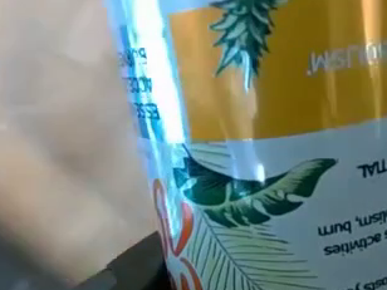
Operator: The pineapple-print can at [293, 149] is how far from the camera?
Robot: 5.9 cm
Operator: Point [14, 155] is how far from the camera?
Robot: 21.0 cm
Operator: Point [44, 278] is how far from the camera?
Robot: 21.9 cm
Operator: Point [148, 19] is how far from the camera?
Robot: 6.3 cm
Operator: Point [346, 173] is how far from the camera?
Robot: 5.9 cm
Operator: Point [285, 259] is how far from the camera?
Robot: 6.2 cm
